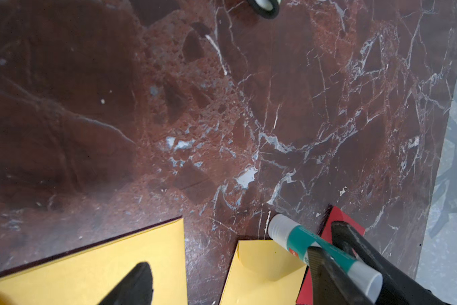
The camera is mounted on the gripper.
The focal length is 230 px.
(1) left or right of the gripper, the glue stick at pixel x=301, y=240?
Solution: right
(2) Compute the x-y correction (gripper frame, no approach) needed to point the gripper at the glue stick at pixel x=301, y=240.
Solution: right: 54 millimeters, then down: 60 millimeters
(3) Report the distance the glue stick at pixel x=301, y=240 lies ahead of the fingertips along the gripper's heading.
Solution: 69 millimeters
